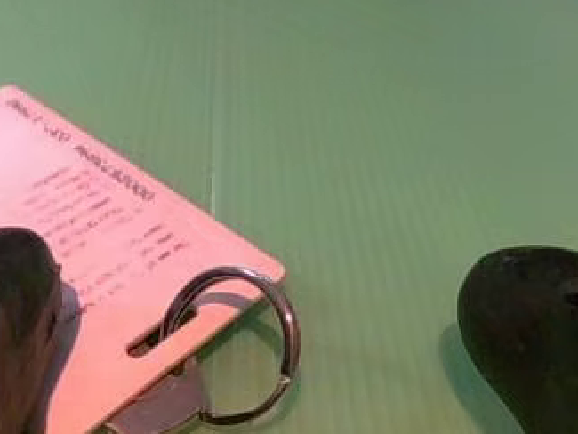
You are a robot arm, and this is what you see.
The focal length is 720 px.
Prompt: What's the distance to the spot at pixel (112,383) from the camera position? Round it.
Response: 4 inches.

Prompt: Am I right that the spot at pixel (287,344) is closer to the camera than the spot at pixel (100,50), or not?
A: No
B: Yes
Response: B

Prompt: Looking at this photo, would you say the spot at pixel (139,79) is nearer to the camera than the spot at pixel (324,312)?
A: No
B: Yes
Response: A

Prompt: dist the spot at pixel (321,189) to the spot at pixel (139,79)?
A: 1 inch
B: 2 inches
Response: B

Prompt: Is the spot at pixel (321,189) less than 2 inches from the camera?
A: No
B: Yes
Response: A

